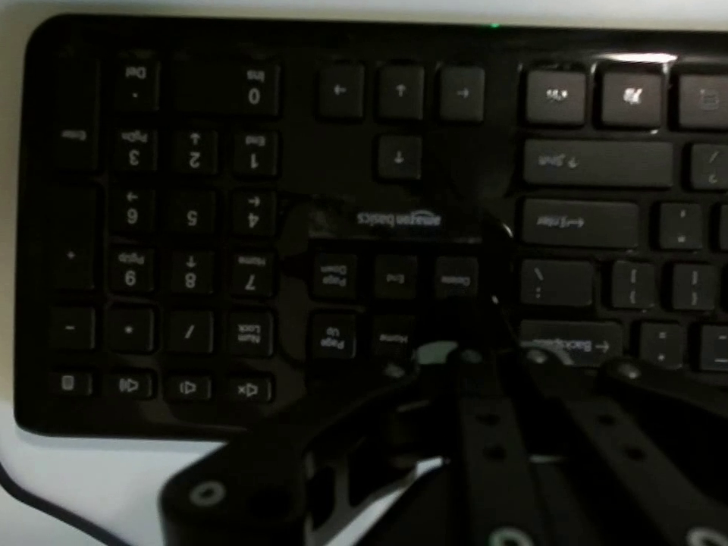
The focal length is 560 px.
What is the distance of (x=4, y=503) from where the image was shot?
0.674ft

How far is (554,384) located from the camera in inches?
4.53

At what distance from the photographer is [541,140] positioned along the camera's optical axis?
17.3 cm

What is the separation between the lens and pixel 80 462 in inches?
8.03

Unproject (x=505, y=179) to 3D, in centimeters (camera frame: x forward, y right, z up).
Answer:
(17.6, 4.5, 3.0)

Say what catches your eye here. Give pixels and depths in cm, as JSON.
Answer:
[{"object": "Home key", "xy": [394, 337], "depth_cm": 17.6}]

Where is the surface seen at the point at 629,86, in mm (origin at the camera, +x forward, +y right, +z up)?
(173, 82, 58)

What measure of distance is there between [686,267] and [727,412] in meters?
0.081

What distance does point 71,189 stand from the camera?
0.177 meters

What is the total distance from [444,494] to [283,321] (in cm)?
10.1

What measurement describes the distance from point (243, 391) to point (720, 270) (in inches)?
6.16

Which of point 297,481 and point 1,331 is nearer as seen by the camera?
point 297,481

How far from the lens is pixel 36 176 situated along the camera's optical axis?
0.587 feet

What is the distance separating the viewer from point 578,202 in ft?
0.571

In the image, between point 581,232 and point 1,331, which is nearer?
point 581,232

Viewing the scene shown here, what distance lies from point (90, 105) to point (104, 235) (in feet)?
0.135

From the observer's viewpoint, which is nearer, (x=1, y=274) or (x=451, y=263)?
(x=451, y=263)

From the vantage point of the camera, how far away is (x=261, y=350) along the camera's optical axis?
0.581 ft
